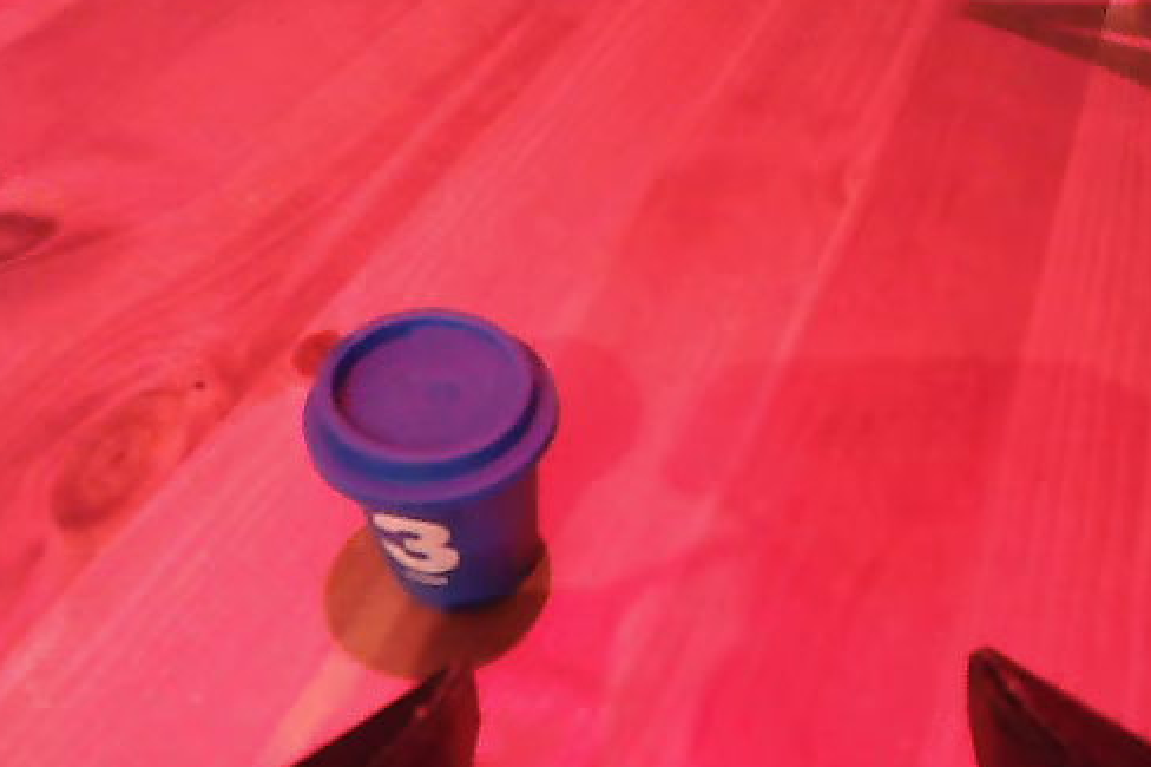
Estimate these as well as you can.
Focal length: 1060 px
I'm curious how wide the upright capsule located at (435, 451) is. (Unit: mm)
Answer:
33 millimeters
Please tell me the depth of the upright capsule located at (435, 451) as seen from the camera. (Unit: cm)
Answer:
14.5 centimeters
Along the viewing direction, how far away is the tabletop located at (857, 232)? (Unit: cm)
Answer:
24.8 centimeters
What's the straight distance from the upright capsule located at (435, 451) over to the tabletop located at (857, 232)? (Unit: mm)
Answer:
137 millimeters
